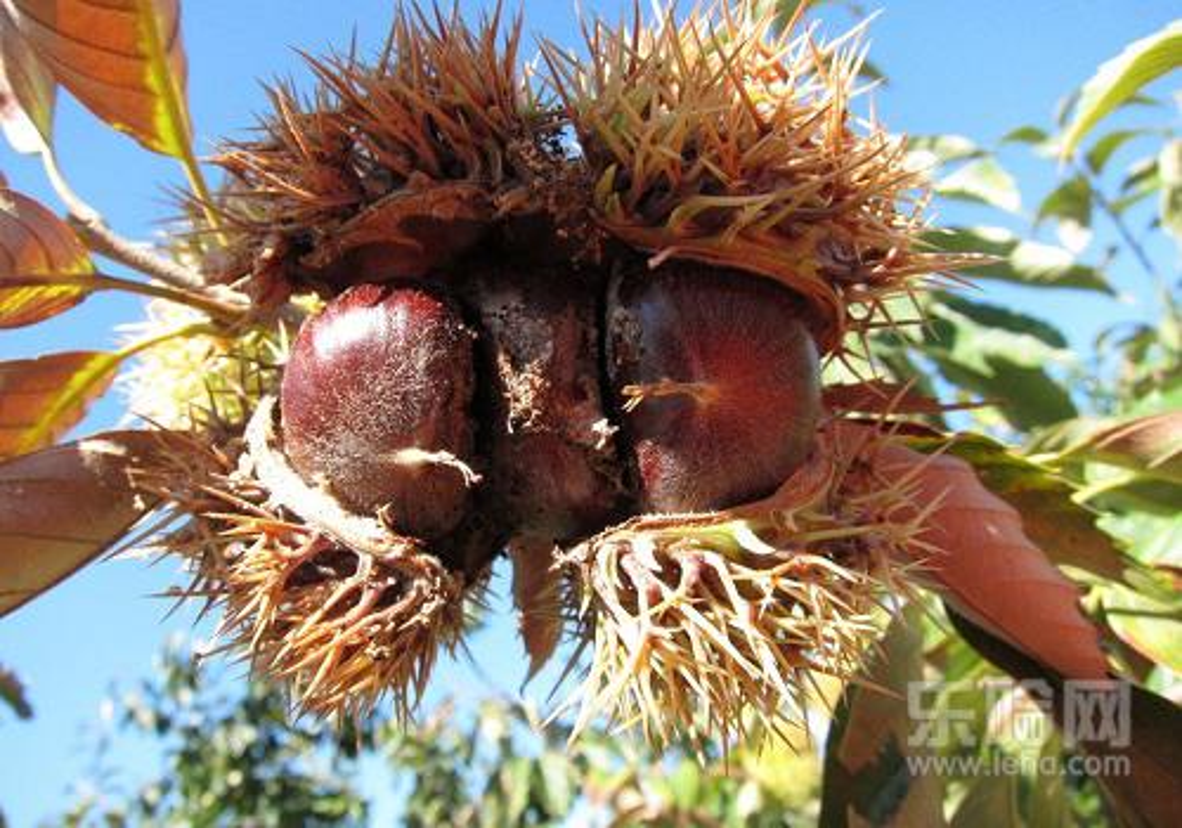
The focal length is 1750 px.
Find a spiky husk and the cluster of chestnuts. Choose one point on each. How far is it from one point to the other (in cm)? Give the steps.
Spiky husk: at (743, 602), depth ≈ 17.7 cm
Cluster of chestnuts: at (551, 400), depth ≈ 18.6 cm
Gap across the image ≈ 2.8 cm
Depth gap = 18.6 - 17.7 = 0.9 cm
Total distance = √(gap across the image² + depth gap²) = √(2.8² + 0.9²) = 2.9 cm
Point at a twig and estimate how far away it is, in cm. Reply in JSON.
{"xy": [114, 240], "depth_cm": 22.1}
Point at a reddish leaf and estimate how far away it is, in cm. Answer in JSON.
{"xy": [991, 561], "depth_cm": 20.3}
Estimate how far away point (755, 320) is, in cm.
18.5
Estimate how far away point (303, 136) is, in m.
0.187
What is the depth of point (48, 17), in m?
0.204
